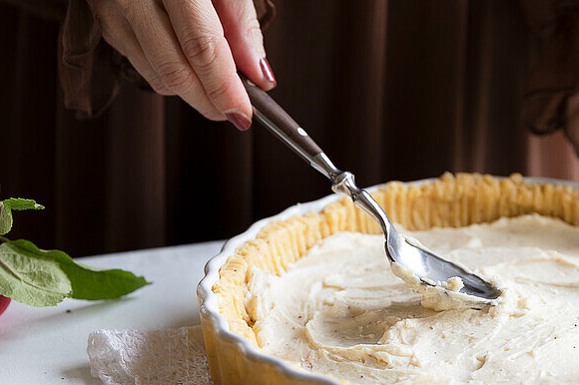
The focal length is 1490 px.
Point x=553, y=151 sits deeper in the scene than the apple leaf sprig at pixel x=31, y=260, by 27.9 centimeters.
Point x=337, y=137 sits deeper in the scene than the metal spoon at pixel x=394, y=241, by 18.6 centimeters.
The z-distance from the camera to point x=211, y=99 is 73.8 centimeters.
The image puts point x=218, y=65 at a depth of 72.2 centimeters.
